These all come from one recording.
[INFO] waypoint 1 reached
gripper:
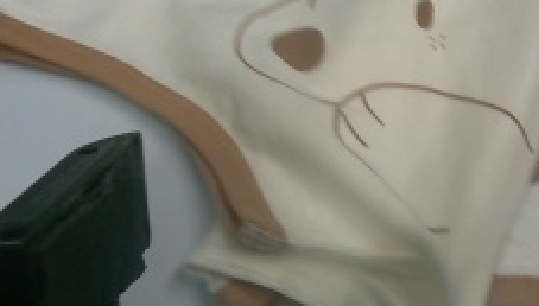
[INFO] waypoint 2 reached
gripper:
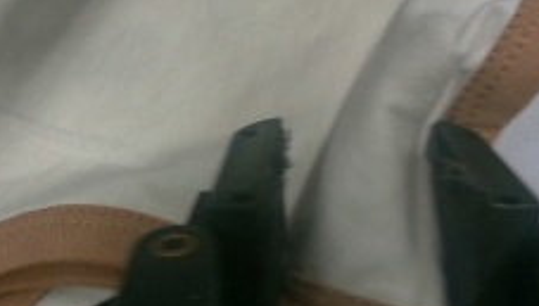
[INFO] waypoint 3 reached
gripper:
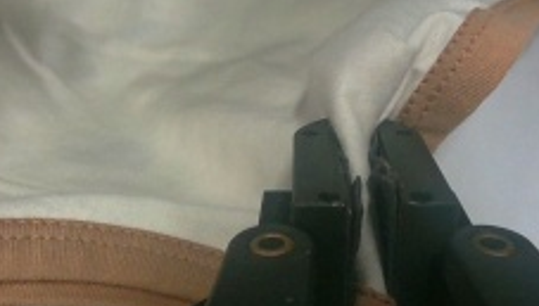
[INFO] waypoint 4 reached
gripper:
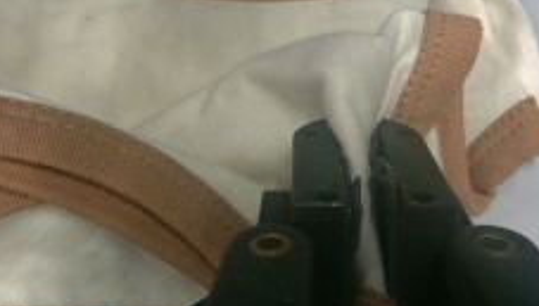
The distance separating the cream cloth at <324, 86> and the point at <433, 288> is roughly 1.9 inches.
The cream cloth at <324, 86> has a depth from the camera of 4.3 inches.
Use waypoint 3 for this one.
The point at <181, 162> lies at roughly 7.3 inches from the camera.
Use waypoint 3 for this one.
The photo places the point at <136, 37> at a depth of 8.6 inches.
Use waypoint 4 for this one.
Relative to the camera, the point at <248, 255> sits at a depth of 2.8 inches.
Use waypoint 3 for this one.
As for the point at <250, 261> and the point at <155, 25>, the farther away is the point at <155, 25>.
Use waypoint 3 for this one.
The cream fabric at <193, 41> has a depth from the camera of 8.3 inches.
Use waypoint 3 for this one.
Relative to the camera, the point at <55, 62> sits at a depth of 8.6 inches.
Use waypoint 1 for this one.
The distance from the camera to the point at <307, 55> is 7.6 inches.
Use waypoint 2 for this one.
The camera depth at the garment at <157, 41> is 5.6 inches.
